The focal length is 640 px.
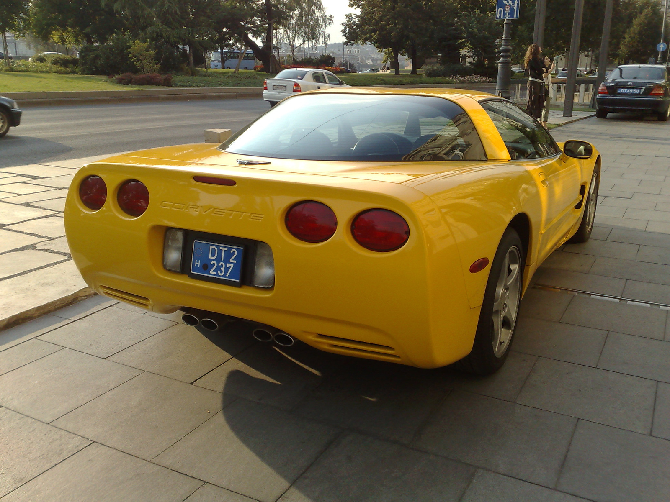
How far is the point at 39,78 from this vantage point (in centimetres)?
2875

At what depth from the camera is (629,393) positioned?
9.95 ft

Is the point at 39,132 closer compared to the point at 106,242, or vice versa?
the point at 106,242

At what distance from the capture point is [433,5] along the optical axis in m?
54.6

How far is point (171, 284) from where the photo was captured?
2.87 meters

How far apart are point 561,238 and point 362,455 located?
2649 mm

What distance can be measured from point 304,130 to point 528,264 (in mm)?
1412

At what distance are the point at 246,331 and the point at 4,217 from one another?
343 cm

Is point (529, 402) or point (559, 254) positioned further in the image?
point (559, 254)

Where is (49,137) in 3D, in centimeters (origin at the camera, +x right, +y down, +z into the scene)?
(-551, -219, 1238)

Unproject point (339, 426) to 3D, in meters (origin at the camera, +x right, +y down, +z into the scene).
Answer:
(0.02, 0.75, 2.73)

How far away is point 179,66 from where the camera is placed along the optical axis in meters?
38.8

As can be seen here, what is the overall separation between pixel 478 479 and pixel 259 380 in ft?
3.96

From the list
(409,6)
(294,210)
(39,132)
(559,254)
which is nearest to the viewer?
(294,210)

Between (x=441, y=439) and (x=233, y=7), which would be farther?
(x=233, y=7)

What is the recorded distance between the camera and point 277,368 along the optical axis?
3.29 m

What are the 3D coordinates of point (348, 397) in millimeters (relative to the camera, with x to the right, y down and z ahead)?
(62, 685, 2994)

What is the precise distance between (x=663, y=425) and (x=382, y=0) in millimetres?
57401

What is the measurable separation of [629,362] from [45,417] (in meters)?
2.87

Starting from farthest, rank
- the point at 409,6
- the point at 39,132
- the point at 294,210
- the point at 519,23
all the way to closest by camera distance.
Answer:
1. the point at 409,6
2. the point at 519,23
3. the point at 39,132
4. the point at 294,210

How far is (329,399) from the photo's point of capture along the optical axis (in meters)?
2.97

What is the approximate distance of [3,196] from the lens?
6824mm

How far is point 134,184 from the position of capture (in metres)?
2.92
